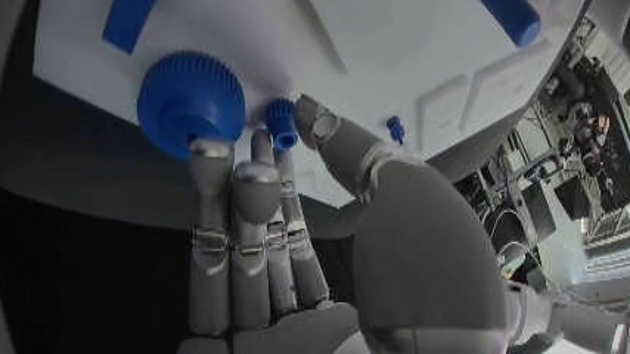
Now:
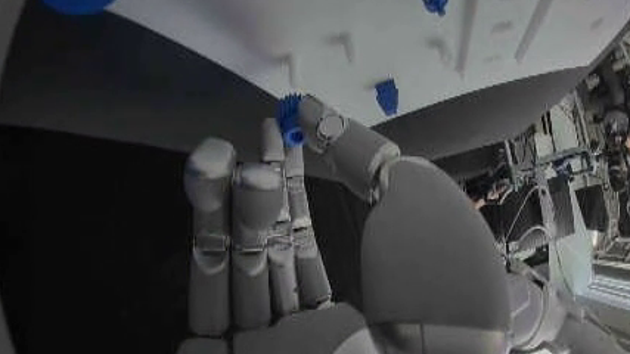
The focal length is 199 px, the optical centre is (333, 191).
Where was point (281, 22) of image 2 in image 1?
[308, 156]
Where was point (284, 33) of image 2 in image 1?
[308, 160]
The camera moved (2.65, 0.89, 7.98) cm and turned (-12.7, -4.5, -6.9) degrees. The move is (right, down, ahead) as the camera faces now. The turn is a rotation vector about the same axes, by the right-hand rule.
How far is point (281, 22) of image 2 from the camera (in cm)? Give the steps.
In image 1: (308, 156)
Lens distortion: too large to triangulate
Estimated depth ≈ 9.7 cm
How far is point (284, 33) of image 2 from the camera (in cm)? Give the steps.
In image 1: (308, 160)
Lens distortion: too large to triangulate
Estimated depth ≈ 10.4 cm
